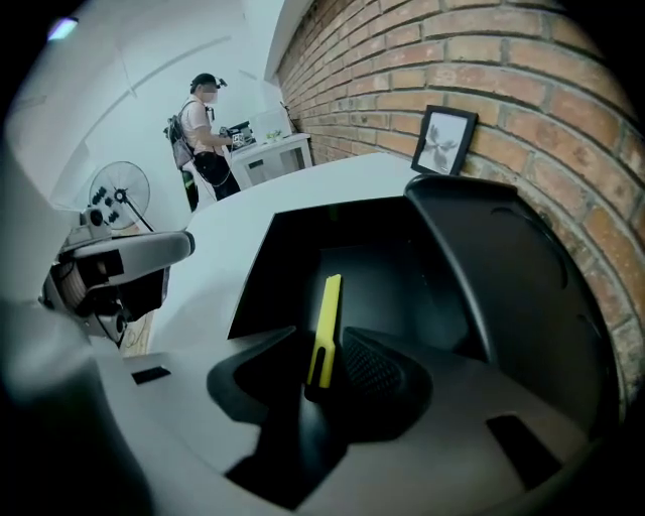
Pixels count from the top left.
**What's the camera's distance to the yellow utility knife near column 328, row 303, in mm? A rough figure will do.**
~125 mm

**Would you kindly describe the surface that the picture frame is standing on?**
The picture frame is standing on a white tabletop.

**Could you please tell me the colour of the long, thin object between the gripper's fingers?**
Yellow, with a black part

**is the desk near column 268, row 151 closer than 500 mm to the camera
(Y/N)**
N

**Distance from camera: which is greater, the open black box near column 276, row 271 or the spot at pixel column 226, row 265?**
the spot at pixel column 226, row 265

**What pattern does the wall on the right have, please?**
Rows of bricks with mortar lines

